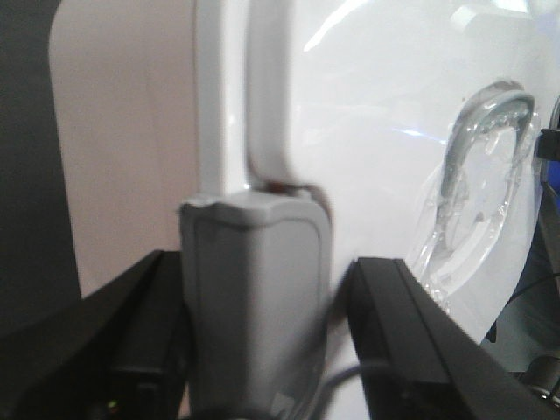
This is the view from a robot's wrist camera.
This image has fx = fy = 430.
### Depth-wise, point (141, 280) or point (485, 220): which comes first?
Depth-wise, of point (141, 280) and point (485, 220), the nearer is point (141, 280).

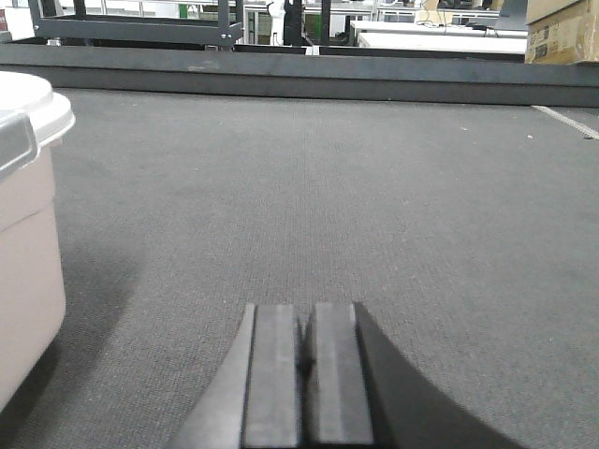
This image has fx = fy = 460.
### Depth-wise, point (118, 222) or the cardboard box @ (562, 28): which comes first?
Depth-wise, of point (118, 222) and the cardboard box @ (562, 28), the nearer is point (118, 222).

